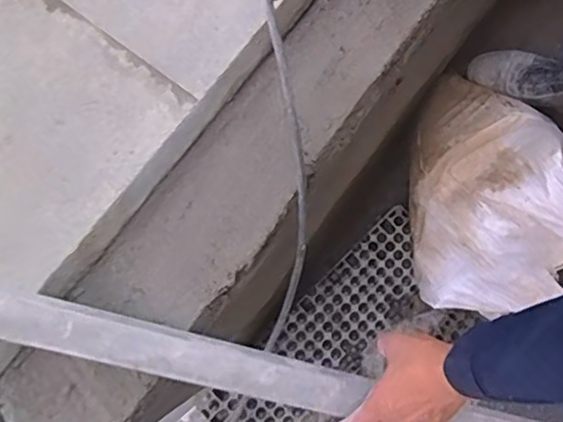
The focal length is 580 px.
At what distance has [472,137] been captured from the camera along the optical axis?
101.0 cm

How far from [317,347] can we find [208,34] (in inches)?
24.54

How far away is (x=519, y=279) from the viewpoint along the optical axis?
35.76 inches

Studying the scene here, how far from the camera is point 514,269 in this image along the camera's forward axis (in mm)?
907

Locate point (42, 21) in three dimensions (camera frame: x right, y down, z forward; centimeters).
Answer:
(-43.7, -36.8, 118.6)

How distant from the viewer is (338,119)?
64.8 cm

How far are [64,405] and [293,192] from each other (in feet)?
0.988

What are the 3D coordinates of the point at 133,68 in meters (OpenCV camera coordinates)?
(-0.263, -0.273, 1.141)

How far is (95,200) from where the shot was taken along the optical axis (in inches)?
44.44

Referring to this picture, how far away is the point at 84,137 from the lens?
3.769 ft

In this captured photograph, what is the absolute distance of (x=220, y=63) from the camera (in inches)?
43.77

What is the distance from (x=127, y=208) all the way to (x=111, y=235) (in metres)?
0.033

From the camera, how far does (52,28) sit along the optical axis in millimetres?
1183

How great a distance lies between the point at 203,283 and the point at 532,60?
804 millimetres

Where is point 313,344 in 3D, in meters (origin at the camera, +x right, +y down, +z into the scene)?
(0.070, 0.241, 1.140)

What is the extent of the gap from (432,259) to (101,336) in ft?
1.824

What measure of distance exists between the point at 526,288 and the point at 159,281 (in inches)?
22.68

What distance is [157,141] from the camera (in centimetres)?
111.6
